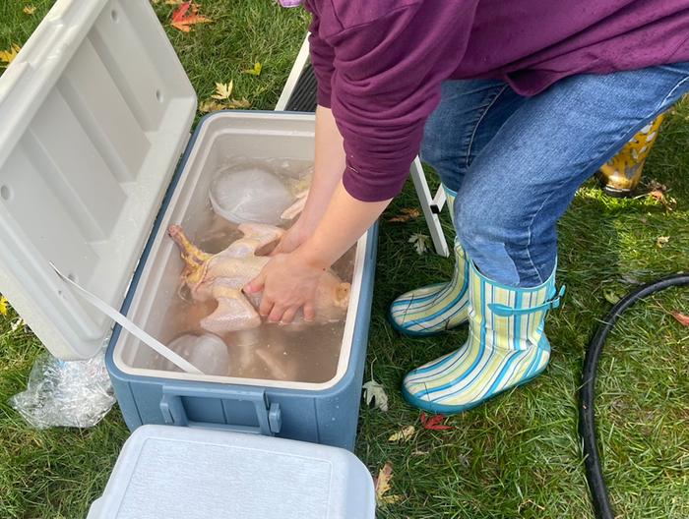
Q1. How much distance separates the camera from the black hose? I need it in feet.
A1. 7.0 feet.

Q2. Let me know whether the teal and yellow striped boot at (x=487, y=347) is farther from the camera than 10 feet.
A2. No.

Q3. Find the depth of the raw chicken at (x=239, y=272). I need it in feet.
A3. 6.8 feet.

Q4. What is the distance between the raw chicken at (x=239, y=272) and the black hose at (x=591, y=391), measured point to point? I need it in feet.
A4. 2.5 feet.

Q5. whether point (x=115, y=163) is farther from the viewer than point (x=565, y=41)
A5. Yes.

Q6. Looking at this photo, what's the depth of point (x=265, y=414)? I need it in feet.
A6. 5.8 feet.

